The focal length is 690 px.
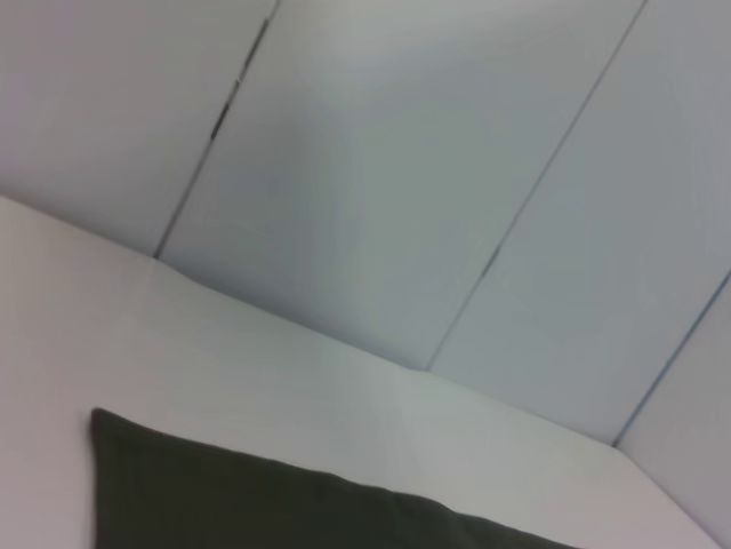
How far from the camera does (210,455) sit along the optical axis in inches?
19.73

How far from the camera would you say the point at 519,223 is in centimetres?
90.6

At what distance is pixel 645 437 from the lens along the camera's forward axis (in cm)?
106.7

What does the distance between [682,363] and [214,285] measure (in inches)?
27.87

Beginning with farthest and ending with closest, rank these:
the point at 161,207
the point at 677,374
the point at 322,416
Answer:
the point at 677,374
the point at 161,207
the point at 322,416

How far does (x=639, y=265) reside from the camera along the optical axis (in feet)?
3.236

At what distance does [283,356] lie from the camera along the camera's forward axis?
74.6cm

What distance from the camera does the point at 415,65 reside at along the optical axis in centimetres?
79.0

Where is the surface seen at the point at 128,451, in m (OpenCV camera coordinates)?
(-0.150, 0.112, 0.457)

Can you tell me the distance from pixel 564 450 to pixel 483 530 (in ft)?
1.262

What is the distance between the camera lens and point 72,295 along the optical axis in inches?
24.44

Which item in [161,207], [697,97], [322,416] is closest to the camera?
[322,416]

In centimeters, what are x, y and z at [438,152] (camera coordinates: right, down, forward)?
(9.6, -15.2, 83.8)

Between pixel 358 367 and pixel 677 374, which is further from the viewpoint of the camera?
pixel 677 374

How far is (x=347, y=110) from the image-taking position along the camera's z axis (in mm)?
789

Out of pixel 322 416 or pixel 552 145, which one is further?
pixel 552 145

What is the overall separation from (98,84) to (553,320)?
0.653m

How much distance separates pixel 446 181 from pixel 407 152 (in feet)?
0.210

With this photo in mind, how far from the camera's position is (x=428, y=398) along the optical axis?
86.2 centimetres

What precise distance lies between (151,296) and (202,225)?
123 mm

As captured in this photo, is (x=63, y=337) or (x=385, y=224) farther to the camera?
(x=385, y=224)

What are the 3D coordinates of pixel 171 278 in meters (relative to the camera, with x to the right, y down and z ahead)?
(-0.210, 0.000, 0.786)

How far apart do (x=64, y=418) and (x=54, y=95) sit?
15.23 inches
